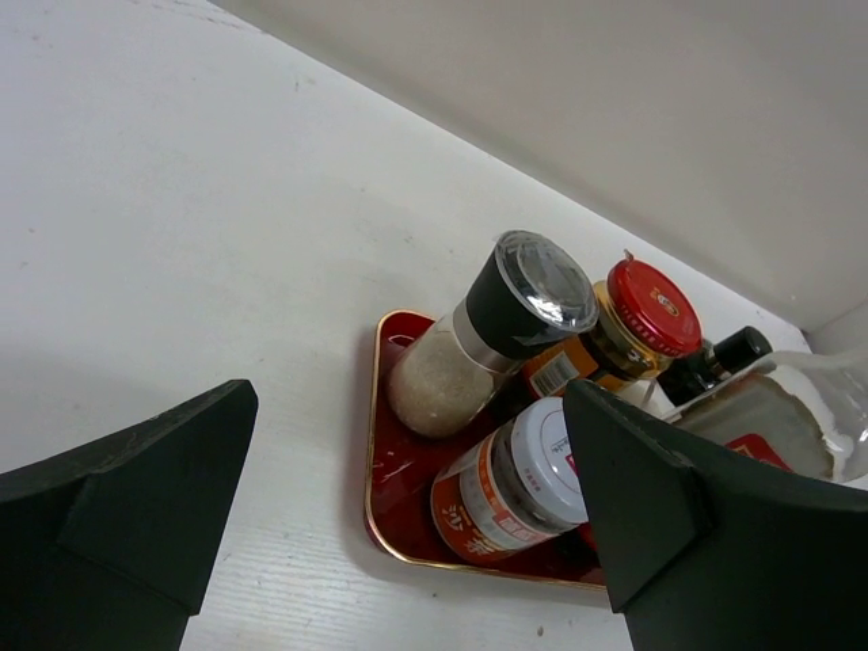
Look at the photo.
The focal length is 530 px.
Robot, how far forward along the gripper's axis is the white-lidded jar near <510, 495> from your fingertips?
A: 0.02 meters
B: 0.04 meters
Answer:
A
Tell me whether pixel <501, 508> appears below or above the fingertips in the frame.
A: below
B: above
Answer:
A
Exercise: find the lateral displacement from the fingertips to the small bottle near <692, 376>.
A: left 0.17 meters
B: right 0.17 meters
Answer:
B
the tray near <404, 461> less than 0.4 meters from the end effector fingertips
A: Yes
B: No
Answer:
A
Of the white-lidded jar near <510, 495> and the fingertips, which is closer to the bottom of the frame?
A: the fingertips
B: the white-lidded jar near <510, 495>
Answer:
B
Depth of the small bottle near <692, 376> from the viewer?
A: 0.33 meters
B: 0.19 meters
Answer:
A
